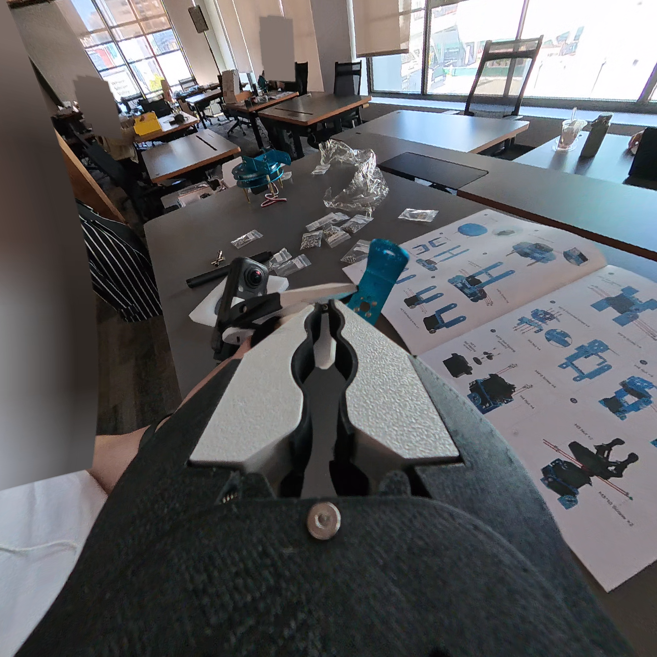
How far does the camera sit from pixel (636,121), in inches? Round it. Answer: 87 inches
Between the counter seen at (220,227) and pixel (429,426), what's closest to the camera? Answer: pixel (429,426)
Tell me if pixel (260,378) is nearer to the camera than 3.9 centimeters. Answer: no
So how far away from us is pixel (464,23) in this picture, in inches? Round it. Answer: 120 inches
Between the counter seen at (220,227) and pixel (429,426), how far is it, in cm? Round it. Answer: 69 centimeters
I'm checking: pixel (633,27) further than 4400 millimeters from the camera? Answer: no
